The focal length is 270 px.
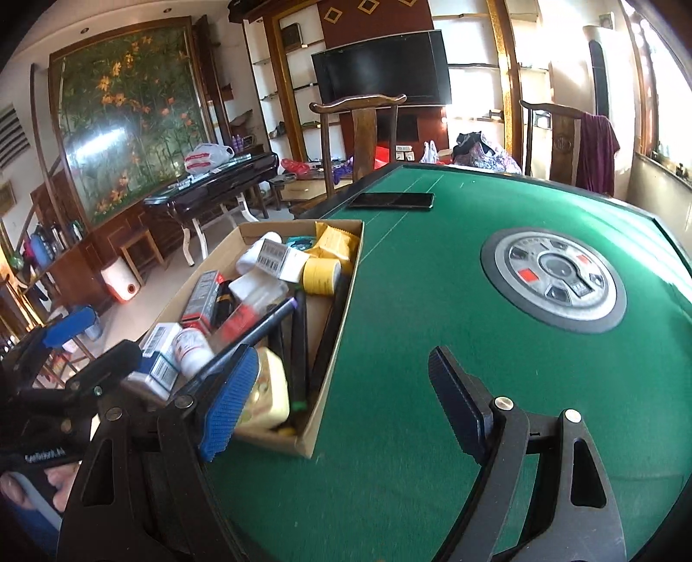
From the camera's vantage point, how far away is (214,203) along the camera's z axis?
1468mm

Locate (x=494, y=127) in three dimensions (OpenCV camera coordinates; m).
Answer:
(1.212, -1.243, 1.608)

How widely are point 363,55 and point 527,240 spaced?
2302mm

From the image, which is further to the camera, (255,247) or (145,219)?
(145,219)

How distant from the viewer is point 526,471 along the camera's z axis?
112 millimetres

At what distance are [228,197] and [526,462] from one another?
70.37 inches

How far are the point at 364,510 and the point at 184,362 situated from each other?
0.583 ft

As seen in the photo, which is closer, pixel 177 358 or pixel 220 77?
pixel 177 358

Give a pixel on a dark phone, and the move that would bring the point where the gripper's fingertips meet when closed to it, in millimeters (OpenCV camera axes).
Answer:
[392,200], offset (92, -191, 350)

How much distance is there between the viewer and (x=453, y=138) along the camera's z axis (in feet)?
6.145

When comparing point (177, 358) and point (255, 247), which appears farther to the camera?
point (255, 247)

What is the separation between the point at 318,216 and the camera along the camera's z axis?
1.550 feet

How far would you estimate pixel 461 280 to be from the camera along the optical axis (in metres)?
0.281

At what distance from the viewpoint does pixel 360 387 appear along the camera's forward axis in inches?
7.88

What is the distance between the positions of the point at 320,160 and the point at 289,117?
61.6 cm

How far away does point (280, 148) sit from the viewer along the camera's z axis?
2795 millimetres

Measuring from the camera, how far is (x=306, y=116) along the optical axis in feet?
8.088

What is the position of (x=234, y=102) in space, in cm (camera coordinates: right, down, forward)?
(-141.2, -235.6, 268.1)
